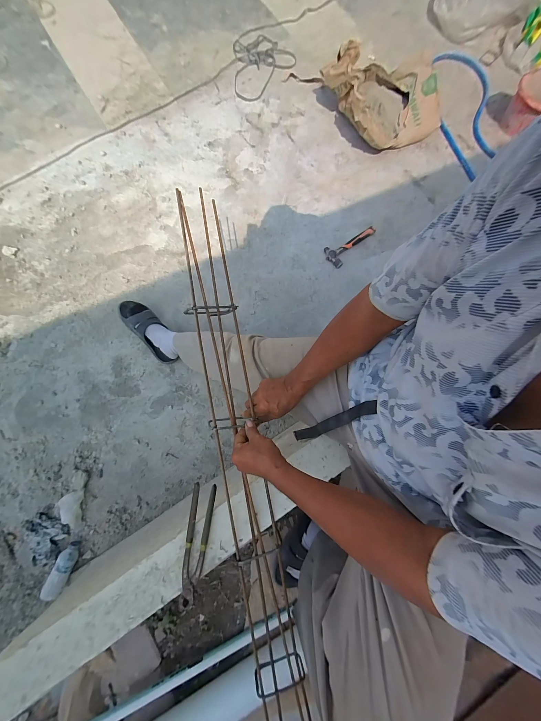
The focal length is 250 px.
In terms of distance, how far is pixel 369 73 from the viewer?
1.217m

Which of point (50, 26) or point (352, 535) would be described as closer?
point (352, 535)

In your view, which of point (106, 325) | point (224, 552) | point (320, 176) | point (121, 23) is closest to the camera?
point (224, 552)

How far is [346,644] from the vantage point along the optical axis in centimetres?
36.6

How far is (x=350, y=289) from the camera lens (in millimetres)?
1124

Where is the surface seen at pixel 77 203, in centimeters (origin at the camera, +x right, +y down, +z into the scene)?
(-89.3, -72.8, 115.2)

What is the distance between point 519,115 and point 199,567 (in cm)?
217.6

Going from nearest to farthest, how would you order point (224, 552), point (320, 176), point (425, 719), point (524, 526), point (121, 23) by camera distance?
point (524, 526) < point (425, 719) < point (224, 552) < point (320, 176) < point (121, 23)

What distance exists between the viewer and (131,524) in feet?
2.881

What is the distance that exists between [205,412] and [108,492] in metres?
0.441

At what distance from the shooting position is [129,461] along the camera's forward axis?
37.22 inches

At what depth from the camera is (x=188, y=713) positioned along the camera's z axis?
0.601m

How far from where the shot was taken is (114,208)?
3.798ft

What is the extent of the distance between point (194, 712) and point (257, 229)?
157.3cm

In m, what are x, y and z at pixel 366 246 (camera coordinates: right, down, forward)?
(0.450, -0.535, 1.163)

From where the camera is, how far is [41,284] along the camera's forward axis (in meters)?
1.071

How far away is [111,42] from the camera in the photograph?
134.1 centimetres

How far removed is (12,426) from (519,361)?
4.813ft

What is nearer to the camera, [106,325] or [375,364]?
[375,364]

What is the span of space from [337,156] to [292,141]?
0.778 ft

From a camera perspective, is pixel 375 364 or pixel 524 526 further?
pixel 375 364

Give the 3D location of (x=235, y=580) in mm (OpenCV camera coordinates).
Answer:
(-99, 630, 712)

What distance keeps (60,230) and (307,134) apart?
1277 mm
